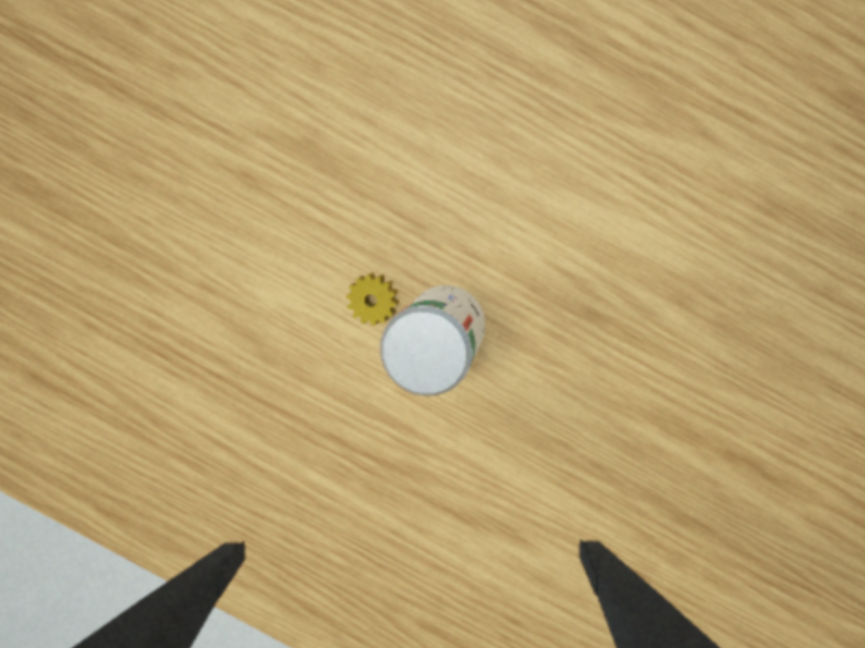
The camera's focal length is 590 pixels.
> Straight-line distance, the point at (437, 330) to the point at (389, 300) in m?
0.113
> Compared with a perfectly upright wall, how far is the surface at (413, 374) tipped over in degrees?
90
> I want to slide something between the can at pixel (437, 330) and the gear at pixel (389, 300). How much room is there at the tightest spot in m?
0.013
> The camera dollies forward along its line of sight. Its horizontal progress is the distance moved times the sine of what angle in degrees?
17
